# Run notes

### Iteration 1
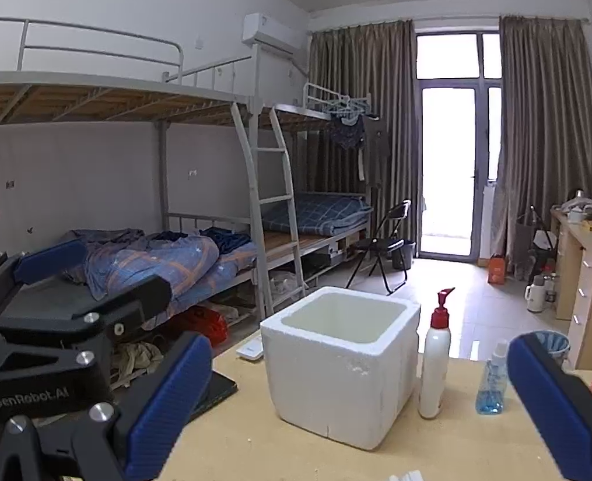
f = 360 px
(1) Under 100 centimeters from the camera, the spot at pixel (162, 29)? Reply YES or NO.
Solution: NO.
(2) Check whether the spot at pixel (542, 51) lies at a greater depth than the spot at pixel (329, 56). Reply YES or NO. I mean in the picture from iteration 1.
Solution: NO.
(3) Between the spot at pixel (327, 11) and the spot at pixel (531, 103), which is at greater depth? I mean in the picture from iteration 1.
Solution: The spot at pixel (327, 11).

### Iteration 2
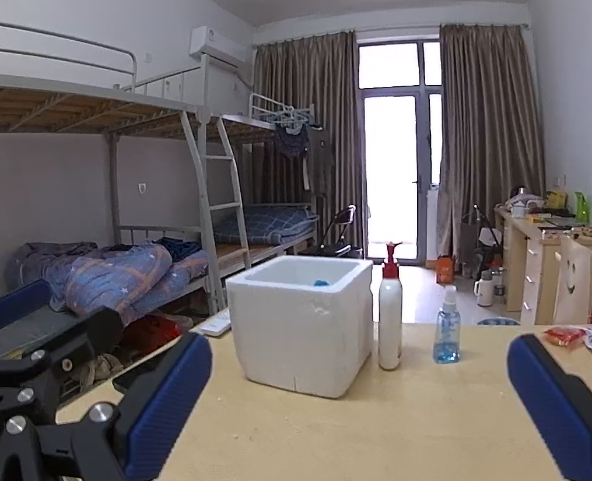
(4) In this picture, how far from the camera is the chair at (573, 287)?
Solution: 87 centimeters.
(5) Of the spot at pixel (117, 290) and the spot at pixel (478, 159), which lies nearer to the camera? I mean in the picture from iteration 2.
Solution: The spot at pixel (117, 290).
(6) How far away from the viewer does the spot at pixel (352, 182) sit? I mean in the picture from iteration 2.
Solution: 386 centimeters.
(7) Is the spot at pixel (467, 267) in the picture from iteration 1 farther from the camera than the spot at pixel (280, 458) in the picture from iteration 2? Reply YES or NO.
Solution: YES.
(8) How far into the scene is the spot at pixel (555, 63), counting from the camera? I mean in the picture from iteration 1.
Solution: 252 centimeters.
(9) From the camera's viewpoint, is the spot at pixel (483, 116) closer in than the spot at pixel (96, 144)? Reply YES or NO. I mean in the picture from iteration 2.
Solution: NO.
